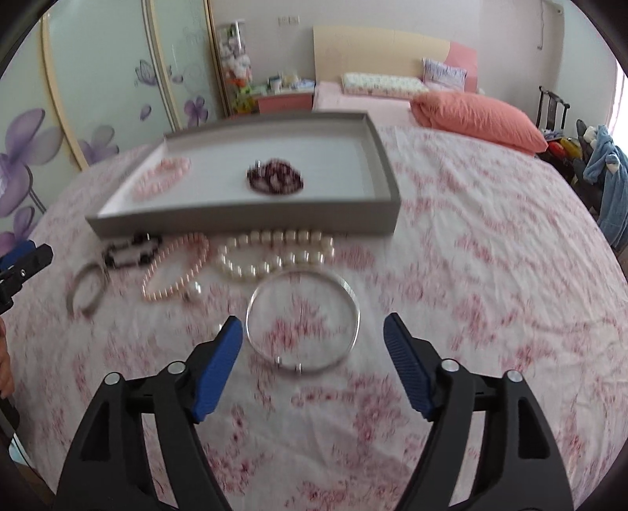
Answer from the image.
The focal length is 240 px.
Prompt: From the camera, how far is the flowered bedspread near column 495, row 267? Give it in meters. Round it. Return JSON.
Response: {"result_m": 0.15}

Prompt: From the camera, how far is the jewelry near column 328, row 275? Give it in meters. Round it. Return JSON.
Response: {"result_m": 0.16}

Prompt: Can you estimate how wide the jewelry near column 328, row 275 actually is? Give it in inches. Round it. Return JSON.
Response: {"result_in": 3}

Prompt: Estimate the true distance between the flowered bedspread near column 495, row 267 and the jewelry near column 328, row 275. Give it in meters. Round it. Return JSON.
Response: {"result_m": 0.14}

